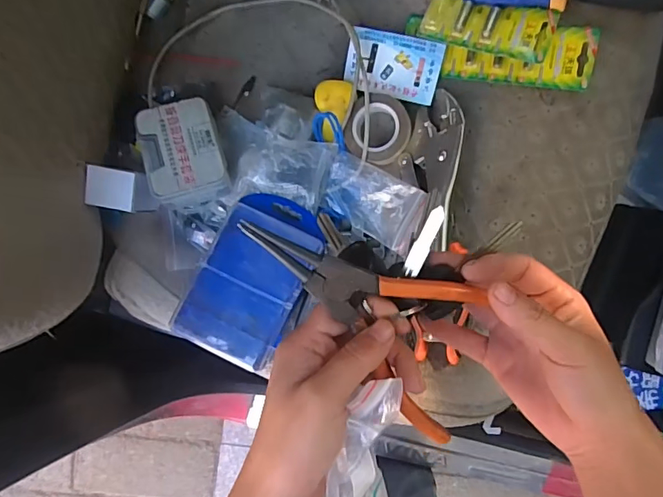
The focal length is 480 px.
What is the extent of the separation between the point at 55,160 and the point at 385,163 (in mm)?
276

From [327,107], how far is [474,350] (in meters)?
0.269

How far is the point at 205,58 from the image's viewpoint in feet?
1.628

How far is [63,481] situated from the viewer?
1.064 m

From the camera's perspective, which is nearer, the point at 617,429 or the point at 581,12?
the point at 617,429

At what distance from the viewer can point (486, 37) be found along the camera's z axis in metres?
0.410

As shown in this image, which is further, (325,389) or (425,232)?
(425,232)

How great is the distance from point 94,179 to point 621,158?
48.3 cm

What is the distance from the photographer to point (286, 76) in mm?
485

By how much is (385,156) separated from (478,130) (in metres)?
0.088

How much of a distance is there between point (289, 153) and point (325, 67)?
0.313 ft

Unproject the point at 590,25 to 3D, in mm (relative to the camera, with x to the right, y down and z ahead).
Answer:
(224, -191, 400)

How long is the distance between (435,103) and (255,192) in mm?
187

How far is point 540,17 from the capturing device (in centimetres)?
40.3

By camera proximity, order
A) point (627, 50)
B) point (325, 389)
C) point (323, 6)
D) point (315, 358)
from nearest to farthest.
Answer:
point (325, 389) → point (315, 358) → point (627, 50) → point (323, 6)

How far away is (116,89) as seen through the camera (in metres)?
0.475

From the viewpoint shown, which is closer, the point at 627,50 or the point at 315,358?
the point at 315,358

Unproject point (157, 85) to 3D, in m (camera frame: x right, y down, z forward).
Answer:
(-0.168, -0.159, 0.496)

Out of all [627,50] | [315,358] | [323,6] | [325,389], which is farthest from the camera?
[323,6]

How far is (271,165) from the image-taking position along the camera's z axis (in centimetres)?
45.3

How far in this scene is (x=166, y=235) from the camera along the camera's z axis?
1.628 feet

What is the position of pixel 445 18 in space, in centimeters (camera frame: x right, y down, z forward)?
(10.3, -20.4, 42.7)

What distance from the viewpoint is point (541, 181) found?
421 mm
